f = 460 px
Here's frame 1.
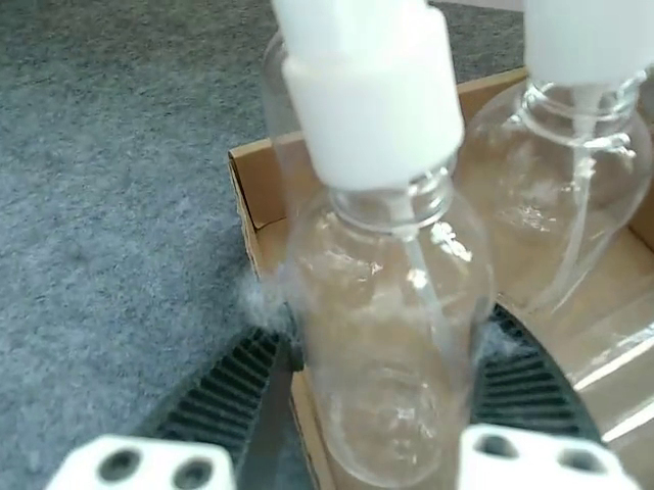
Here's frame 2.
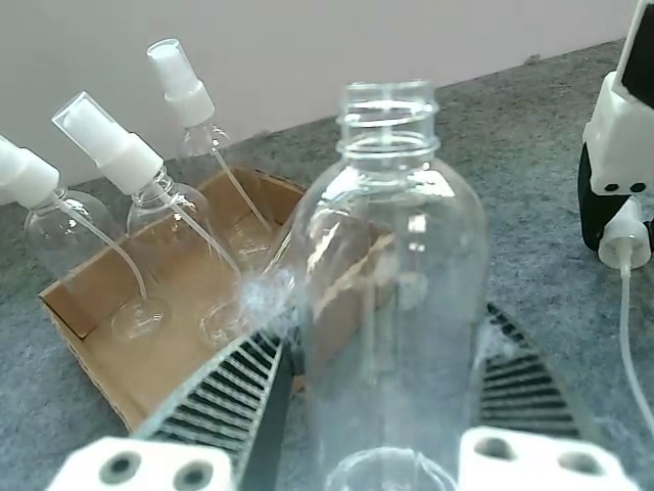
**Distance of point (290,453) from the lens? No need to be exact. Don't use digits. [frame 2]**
twenty-one centimetres

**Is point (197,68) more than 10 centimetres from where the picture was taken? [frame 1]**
yes

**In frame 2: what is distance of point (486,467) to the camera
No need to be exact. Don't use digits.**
seven centimetres

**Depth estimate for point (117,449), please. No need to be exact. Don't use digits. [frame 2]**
eight centimetres

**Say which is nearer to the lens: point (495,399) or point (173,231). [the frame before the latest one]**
point (495,399)

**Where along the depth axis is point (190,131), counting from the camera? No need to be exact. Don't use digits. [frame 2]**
twenty-five centimetres

